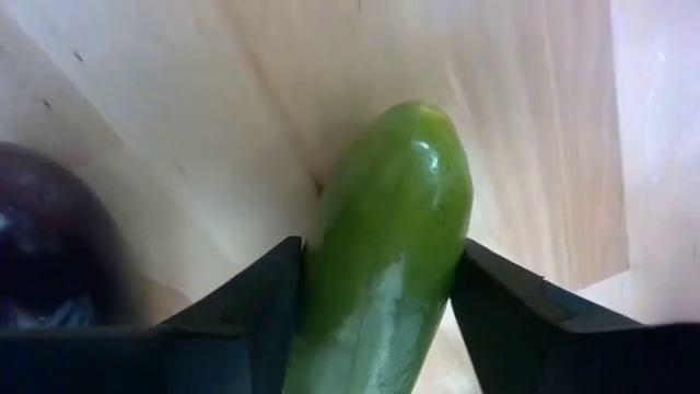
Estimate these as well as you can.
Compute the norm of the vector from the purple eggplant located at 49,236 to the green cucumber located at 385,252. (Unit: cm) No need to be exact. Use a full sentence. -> The vector from the purple eggplant located at 49,236 to the green cucumber located at 385,252 has a length of 8 centimetres.
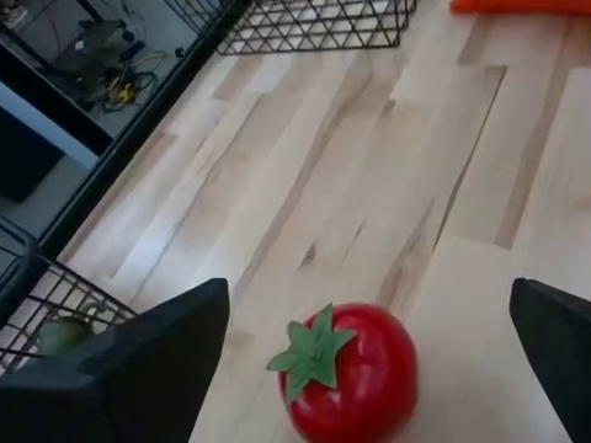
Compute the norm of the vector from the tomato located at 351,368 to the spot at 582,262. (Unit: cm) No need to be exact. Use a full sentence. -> The vector from the tomato located at 351,368 to the spot at 582,262 has a length of 15 centimetres.
